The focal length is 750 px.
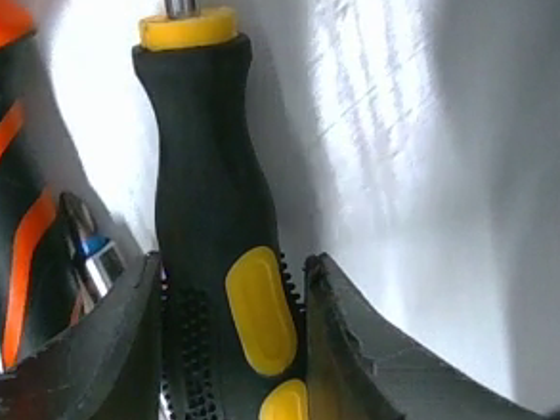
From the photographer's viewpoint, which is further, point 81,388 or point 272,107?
point 272,107

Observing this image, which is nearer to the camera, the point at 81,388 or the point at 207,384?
the point at 81,388

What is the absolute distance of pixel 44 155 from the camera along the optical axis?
0.470 feet

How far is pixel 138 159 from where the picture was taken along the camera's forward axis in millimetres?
146

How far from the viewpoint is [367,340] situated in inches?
3.89

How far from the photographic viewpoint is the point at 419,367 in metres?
0.09

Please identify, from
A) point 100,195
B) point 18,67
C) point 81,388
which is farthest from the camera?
point 100,195

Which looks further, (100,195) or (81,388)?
(100,195)

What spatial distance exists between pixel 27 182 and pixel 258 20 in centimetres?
5.1

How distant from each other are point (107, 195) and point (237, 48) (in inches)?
1.62

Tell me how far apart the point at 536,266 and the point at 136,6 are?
10.1 centimetres

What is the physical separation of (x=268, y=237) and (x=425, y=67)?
0.04 metres

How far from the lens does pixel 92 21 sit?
13.3 cm

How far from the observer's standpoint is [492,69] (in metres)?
0.14

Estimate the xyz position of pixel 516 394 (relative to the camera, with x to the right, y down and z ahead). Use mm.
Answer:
(56, 44, 181)

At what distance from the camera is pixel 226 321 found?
13.6cm

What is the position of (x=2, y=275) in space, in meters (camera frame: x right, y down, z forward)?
(-0.049, 0.012, 0.129)

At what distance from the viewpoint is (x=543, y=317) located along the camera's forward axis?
17.2 centimetres

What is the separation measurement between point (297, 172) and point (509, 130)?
4.3 cm

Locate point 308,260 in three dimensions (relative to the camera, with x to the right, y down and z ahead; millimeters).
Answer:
(5, 10, 145)

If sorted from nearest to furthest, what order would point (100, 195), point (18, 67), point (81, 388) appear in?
1. point (81, 388)
2. point (18, 67)
3. point (100, 195)

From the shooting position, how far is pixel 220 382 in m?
0.14

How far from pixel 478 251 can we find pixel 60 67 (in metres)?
0.09
